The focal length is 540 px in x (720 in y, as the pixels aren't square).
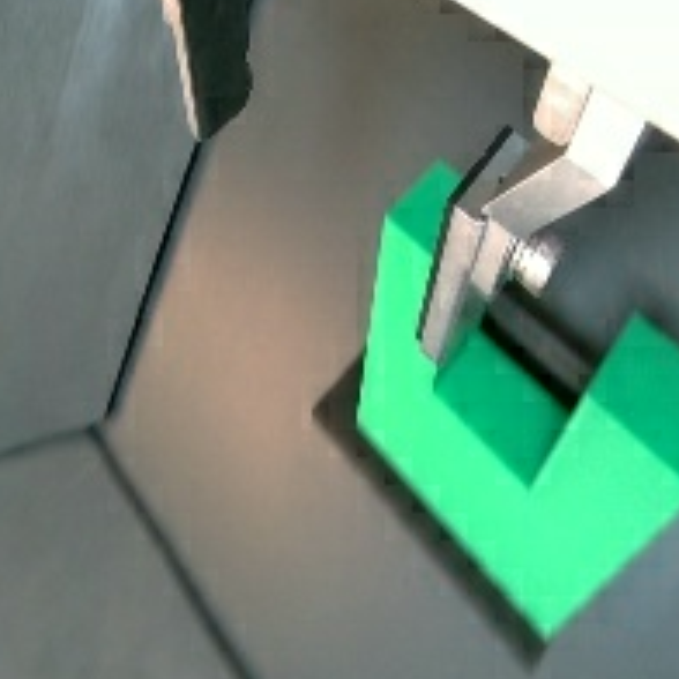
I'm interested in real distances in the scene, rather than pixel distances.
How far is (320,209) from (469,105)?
0.09 metres

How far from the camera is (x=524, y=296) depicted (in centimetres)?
24.1

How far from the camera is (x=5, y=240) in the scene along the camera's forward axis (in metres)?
0.32

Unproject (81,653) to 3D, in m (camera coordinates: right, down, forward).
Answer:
(-0.162, 0.148, 0.329)

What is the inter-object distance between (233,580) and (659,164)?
277mm

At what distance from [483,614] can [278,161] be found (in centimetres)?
20.1

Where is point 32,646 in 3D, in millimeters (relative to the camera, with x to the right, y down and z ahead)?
(-195, 147, 329)

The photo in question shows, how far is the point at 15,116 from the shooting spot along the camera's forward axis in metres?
0.30

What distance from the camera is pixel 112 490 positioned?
1.227ft

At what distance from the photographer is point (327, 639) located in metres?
0.30

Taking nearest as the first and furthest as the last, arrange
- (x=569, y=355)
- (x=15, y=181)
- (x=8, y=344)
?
(x=569, y=355) → (x=15, y=181) → (x=8, y=344)

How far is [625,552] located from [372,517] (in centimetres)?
14.0

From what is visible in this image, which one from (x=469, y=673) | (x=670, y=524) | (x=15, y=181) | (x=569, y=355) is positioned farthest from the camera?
(x=15, y=181)

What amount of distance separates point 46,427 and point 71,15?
0.21m

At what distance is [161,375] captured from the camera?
0.36m

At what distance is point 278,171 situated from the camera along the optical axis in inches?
12.02

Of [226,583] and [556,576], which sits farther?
[226,583]

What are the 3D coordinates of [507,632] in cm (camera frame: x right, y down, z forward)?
(6.5, 8.6, 22.0)

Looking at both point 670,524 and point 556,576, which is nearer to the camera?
point 556,576

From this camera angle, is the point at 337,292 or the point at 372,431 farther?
the point at 337,292

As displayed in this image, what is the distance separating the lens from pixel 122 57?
30.1 cm

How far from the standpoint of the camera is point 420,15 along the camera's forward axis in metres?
0.26

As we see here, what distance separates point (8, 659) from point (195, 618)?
0.390 ft
